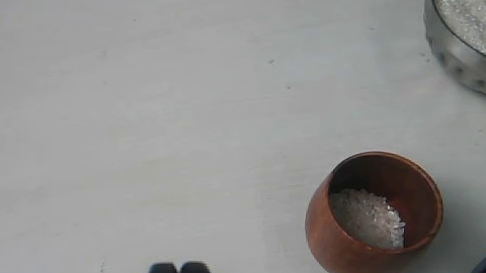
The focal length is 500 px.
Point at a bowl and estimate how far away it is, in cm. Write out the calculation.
Location: (387, 175)
Endpoints: (324, 268), (417, 166)
Size in the image = √((417 - 324)² + (268 - 166)²) = 138 px
Real size ≈ 8.8 cm
Depth = focal length · real size / size in the image = 500 · 8.8 / 138 = 31.9 cm
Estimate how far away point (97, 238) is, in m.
0.386
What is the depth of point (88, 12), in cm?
50.0
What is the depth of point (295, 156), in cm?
40.5
